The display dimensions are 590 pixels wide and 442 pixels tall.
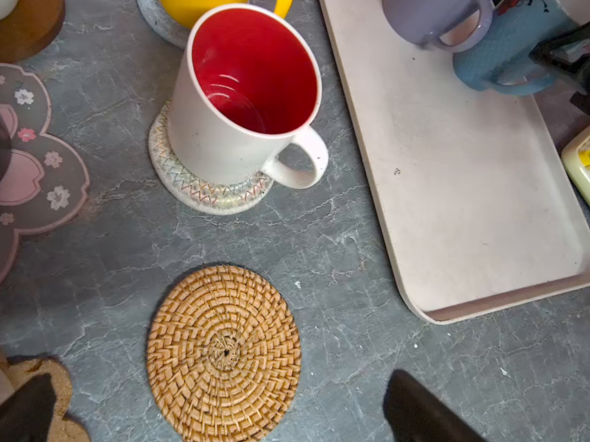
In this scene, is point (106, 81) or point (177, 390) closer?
point (177, 390)

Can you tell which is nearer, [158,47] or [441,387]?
[158,47]

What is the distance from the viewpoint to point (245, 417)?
0.730 ft

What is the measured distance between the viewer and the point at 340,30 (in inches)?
14.21

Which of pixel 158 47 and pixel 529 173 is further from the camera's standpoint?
pixel 529 173

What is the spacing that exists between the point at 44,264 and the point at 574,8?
20.36 inches

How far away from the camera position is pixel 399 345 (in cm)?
30.3

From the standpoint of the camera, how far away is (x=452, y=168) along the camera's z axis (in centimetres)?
38.7

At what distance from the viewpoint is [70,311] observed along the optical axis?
0.615 ft

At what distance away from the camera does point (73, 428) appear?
6.78 inches

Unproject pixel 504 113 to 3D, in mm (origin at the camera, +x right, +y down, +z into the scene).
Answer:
(236, -121, 455)

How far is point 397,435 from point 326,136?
10.00 inches

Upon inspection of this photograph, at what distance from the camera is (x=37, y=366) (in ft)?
0.556

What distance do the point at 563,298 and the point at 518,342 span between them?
8.8 cm

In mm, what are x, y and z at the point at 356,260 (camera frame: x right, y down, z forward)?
(47, 30, 304)

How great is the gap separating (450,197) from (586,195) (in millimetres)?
204

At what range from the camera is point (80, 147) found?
0.210 meters

